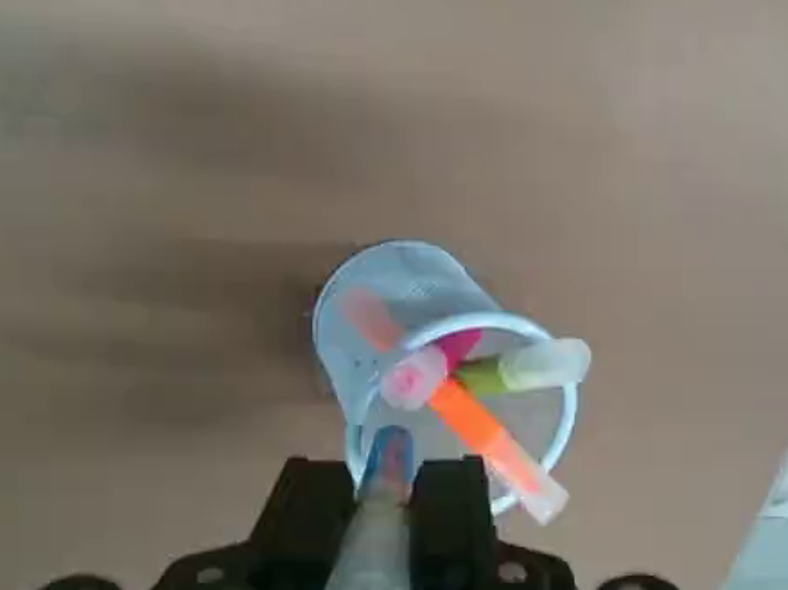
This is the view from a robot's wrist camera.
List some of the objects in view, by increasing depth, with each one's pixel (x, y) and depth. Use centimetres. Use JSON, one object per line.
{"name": "pink marker", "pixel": [411, 381], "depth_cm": 23.9}
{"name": "green marker", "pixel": [551, 363], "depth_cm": 24.0}
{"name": "orange marker", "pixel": [480, 431], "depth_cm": 27.4}
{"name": "light blue mesh cup", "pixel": [424, 287], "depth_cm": 28.6}

